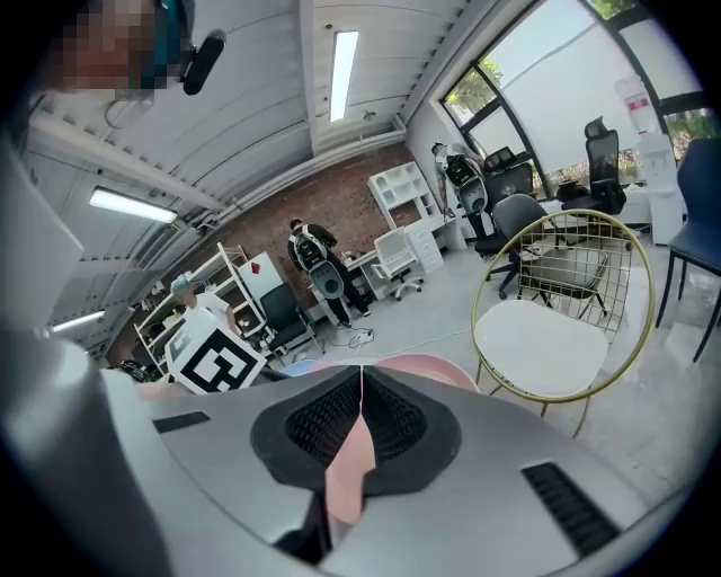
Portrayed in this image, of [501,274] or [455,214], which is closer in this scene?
[501,274]

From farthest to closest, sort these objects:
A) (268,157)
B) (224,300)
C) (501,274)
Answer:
(224,300) → (268,157) → (501,274)

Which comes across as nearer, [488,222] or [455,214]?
[488,222]

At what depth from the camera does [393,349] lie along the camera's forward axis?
4.668 ft

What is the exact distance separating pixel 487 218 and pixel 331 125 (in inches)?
114.78

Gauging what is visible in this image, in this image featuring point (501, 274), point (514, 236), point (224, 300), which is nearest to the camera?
point (514, 236)

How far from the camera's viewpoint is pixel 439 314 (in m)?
1.53

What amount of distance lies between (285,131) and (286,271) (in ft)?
7.25

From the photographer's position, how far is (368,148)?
270.5 centimetres

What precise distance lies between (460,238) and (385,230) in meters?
1.36

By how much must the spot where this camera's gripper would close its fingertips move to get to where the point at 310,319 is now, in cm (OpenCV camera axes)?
(-88.6, 57.4, 268.0)

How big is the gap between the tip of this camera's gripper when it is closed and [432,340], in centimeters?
136.3

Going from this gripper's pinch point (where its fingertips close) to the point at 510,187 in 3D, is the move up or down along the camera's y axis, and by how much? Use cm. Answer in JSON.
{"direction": "up", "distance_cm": 93.5}

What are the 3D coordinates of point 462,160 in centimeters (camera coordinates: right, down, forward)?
(111.8, -137.3, 151.6)

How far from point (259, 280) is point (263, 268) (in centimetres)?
17.2

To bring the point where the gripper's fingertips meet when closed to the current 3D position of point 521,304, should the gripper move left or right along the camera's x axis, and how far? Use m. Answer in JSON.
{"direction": "right", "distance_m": 0.555}

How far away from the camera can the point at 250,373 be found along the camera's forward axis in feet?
0.42

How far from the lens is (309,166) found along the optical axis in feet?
7.82

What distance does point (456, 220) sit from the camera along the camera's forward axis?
2.65 m

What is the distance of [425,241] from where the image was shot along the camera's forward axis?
2572 mm

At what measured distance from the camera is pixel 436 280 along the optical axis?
224.2 cm

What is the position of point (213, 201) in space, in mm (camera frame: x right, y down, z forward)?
(-2470, -1347, 2122)

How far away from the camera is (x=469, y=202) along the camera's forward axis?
1617mm

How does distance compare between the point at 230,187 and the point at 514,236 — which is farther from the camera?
the point at 230,187

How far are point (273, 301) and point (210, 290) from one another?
1.16m

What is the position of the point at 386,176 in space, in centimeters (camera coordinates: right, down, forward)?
(42.4, -188.5, 272.6)

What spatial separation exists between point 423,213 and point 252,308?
3339 mm
